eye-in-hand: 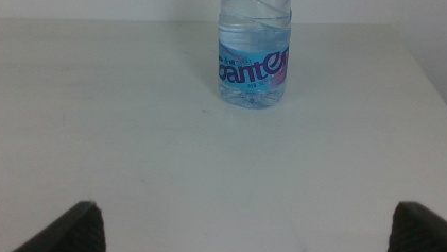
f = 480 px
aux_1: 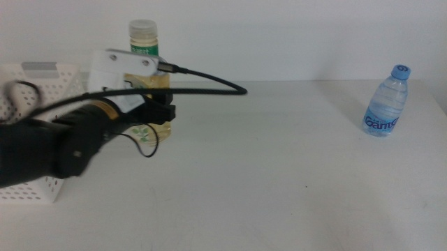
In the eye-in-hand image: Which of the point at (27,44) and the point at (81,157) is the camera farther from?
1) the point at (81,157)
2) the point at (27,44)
2
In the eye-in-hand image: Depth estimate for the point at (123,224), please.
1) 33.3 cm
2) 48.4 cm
1
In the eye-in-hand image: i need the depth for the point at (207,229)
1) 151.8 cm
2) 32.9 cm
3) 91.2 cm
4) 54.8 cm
2
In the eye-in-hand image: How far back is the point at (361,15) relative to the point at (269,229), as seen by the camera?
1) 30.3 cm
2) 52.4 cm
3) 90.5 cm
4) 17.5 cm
1
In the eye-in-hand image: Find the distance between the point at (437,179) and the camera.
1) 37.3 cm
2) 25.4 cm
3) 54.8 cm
1
